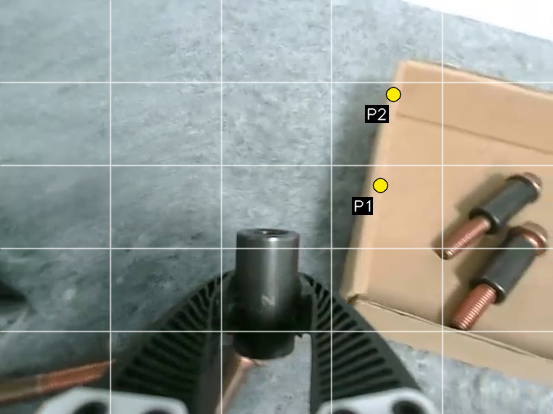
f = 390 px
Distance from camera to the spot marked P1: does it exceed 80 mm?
Yes
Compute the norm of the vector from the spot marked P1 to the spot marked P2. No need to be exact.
~65 mm
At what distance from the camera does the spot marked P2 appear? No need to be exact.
~216 mm
